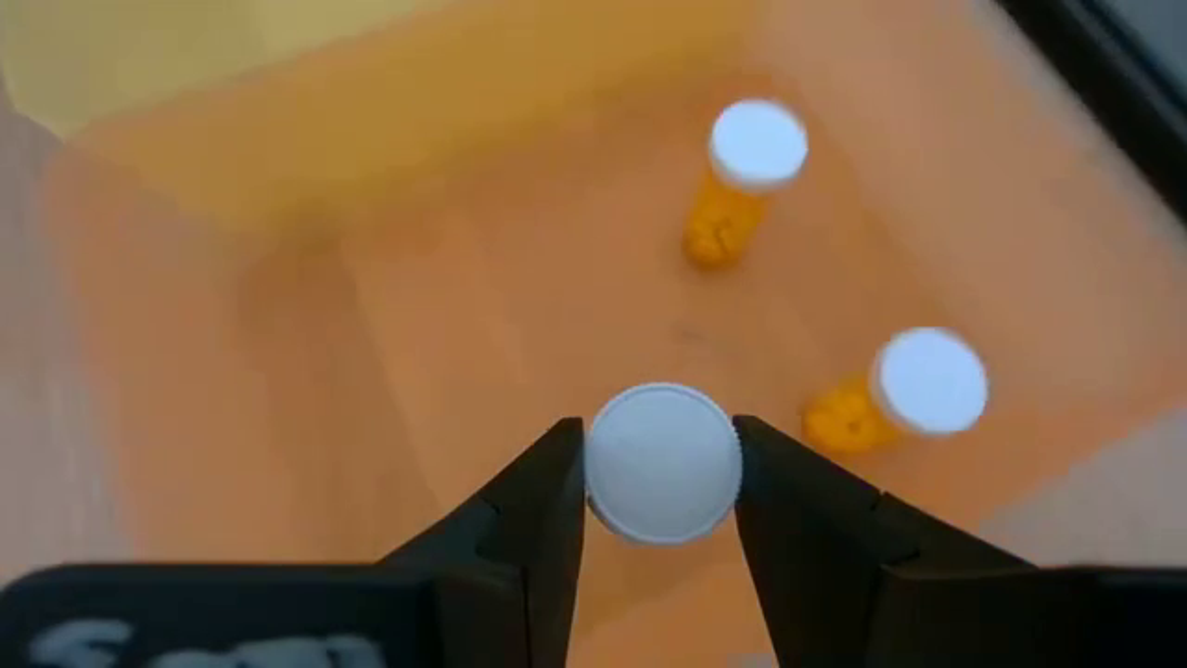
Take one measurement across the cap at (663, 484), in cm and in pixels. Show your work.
True size ~ 2.6 cm
Edge pixels: (663, 383), (663, 544)
Apparent size = 544 - 383 = 161 px
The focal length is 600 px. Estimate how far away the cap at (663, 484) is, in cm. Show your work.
Distance from the camera = focal length * true size / apparent size = 600 * 2.6 / 161 = 9.7 cm
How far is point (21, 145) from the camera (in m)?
0.23
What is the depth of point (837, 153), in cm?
23.8
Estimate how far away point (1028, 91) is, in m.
0.25
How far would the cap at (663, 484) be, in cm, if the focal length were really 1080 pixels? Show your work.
Distance from the camera = focal length * true size / apparent size = 1080 * 2.6 / 161 = 17.4 cm
